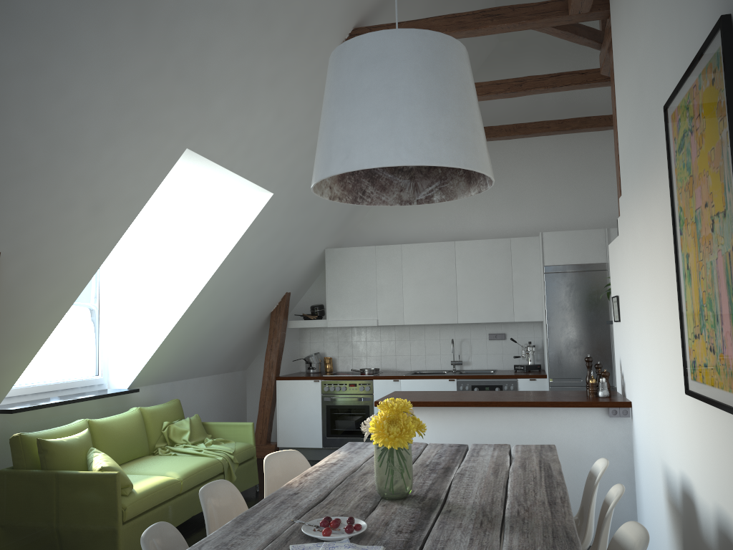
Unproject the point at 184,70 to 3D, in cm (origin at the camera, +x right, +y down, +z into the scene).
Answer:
(-101, -113, 352)

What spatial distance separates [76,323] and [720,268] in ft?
87.0

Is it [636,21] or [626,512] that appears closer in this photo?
[636,21]

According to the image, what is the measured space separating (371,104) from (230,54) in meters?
1.93

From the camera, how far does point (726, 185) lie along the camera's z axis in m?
1.90

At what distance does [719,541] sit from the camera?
2.25 metres

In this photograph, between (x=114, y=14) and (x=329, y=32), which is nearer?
(x=114, y=14)

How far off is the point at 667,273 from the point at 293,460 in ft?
6.69

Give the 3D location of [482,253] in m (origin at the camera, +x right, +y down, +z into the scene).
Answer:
(1.26, -0.24, 6.92)

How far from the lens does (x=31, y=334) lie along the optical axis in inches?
157

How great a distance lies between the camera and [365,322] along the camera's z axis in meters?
7.16

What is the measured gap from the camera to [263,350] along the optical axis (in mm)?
7943

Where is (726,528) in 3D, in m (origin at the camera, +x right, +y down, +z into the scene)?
(1.23, 0.87, 2.17)

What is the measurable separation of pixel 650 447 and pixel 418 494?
5.66ft

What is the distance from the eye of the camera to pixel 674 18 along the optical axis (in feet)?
8.30

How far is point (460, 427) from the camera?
4.32 m

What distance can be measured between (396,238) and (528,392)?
10.7ft

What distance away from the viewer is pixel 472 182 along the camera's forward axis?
259 cm

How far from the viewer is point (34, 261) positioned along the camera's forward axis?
11.7 feet

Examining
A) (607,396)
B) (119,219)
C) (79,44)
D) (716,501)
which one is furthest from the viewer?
(607,396)

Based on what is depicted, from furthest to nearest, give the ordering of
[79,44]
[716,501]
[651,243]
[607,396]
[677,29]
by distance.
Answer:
1. [607,396]
2. [651,243]
3. [79,44]
4. [677,29]
5. [716,501]

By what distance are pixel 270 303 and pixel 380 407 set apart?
4.80 m

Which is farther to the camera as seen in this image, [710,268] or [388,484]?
[388,484]
